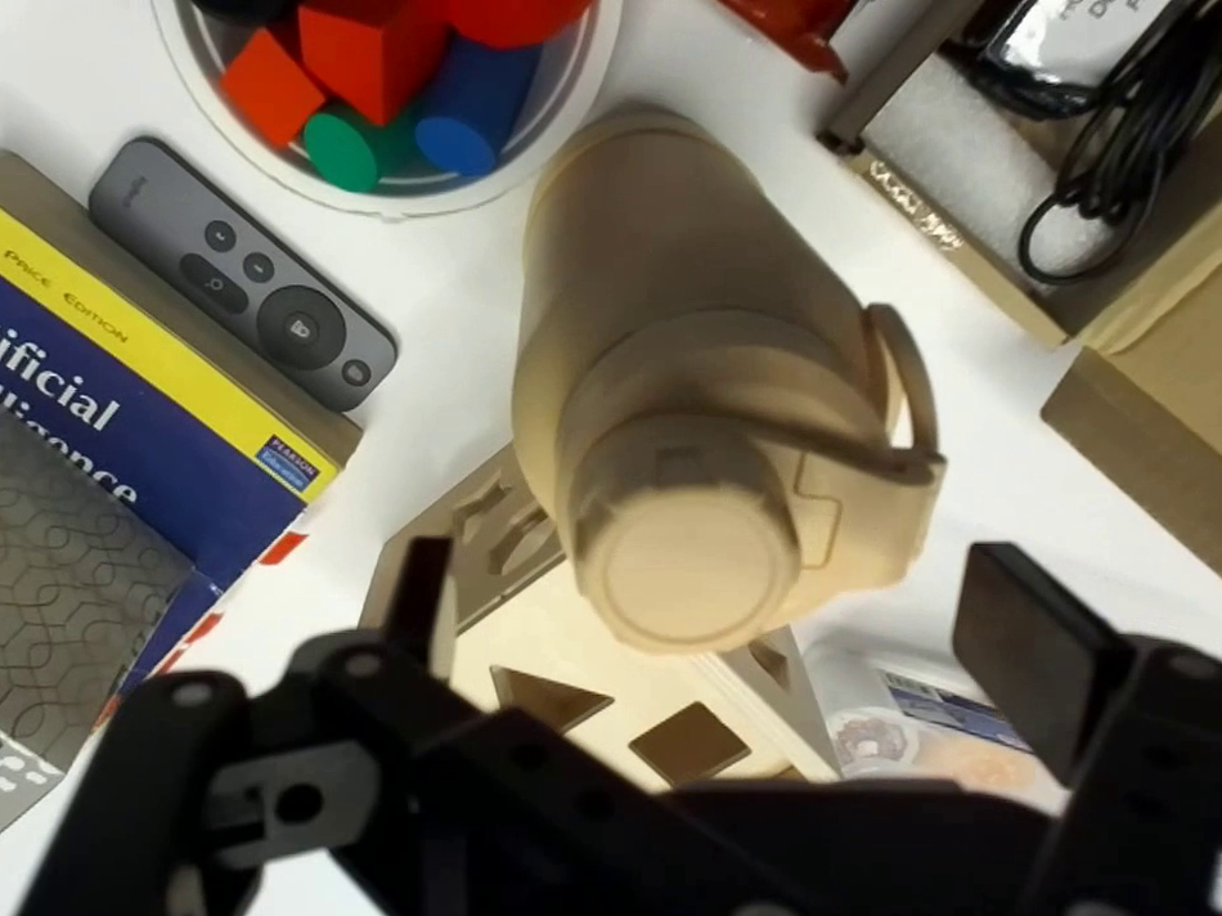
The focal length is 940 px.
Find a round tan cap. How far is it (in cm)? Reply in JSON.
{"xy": [683, 531], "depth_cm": 16.5}
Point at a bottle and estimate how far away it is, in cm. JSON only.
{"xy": [718, 384], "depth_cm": 17.7}
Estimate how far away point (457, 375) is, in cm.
43.2
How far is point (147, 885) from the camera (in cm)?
8.1
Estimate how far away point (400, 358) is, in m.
0.429
